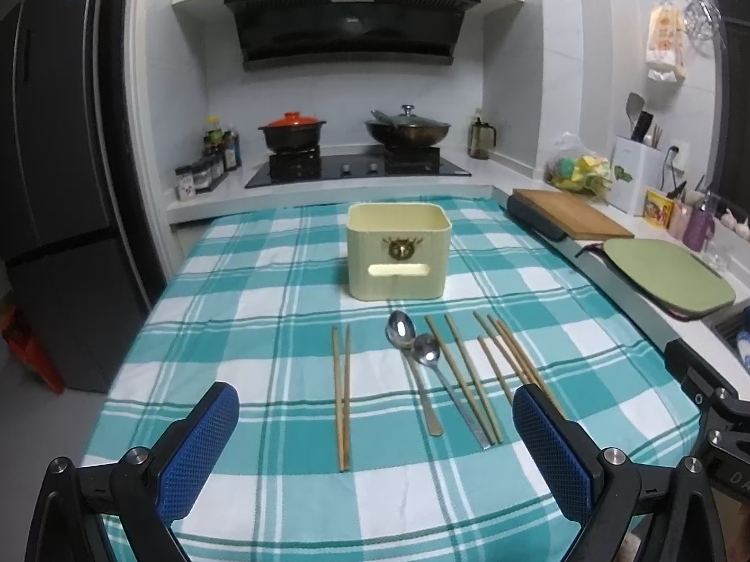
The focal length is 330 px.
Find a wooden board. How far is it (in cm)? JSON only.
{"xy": [583, 223], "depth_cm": 63.3}
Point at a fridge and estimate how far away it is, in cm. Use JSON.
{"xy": [95, 292], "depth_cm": 85.3}
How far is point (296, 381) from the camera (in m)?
0.388
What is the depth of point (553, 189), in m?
0.955
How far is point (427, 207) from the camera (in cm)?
56.8
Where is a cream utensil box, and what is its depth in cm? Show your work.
Location: (398, 244)
Edge pixels: (347, 251), (448, 251)
Size in pixels = 448 - 347 = 101 px
True size ≈ 15.3 cm
Depth = focal length * true size / size in pixels = 330 * 15.3 / 101 = 50.0 cm
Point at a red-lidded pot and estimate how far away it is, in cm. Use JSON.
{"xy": [295, 132], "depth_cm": 98.8}
